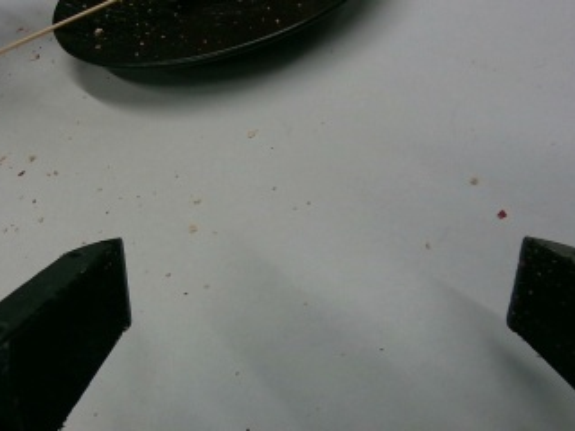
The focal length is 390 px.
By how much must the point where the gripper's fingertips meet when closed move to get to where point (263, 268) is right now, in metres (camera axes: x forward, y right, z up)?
(0.020, -0.015, -0.011)

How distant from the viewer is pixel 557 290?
0.07 m

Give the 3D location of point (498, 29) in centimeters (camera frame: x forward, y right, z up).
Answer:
(18.2, 9.8, 8.7)

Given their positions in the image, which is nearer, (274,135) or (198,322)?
(198,322)

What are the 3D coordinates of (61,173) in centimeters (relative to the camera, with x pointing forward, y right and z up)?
(18.1, -10.6, 2.0)

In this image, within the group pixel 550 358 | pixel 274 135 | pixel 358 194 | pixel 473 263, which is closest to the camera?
pixel 550 358

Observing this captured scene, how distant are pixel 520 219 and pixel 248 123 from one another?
11.4cm

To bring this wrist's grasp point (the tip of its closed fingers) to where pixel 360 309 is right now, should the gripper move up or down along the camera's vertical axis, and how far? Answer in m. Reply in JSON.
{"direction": "down", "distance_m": 0.022}

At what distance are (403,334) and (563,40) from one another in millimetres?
152

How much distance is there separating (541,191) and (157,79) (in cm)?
18.9

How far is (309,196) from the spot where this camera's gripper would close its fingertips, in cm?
3.6

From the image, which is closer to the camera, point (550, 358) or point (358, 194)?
point (550, 358)

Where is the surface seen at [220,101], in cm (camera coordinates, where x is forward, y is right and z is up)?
(19.1, -3.3, 5.6)

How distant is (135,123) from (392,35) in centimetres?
13.6

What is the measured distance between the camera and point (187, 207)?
0.507 feet

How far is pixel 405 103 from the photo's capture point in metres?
0.17

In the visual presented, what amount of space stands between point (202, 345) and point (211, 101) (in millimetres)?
121

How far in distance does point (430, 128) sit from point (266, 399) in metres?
0.12

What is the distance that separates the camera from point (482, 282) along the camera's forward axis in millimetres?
115

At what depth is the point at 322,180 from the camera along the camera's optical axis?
150mm

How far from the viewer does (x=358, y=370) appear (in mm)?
108

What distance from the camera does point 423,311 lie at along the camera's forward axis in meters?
0.11

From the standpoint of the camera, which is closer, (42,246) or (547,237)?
(547,237)

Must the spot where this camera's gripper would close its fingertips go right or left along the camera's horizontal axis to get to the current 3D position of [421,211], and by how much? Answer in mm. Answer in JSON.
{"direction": "right", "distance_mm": 38}

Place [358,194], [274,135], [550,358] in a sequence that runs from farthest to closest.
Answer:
[274,135] > [358,194] > [550,358]

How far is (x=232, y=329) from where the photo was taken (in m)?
0.12

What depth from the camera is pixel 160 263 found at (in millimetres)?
141
